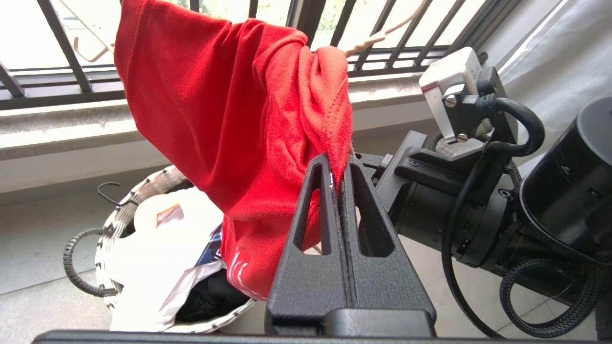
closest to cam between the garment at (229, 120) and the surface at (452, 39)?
the garment at (229, 120)

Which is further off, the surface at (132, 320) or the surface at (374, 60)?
the surface at (374, 60)

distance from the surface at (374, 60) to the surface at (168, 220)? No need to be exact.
85 centimeters

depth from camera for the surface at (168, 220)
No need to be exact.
68 centimeters

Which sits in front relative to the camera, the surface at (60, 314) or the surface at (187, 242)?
the surface at (187, 242)

